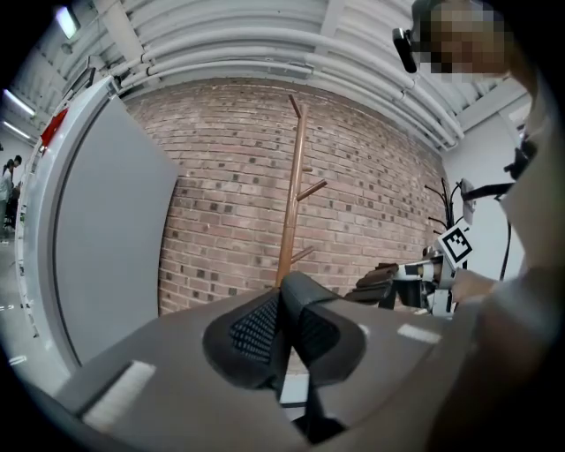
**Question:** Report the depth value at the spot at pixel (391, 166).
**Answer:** 78.7 cm

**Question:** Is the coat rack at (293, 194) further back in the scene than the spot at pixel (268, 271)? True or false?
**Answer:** false

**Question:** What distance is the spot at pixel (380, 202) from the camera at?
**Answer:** 73.4 cm

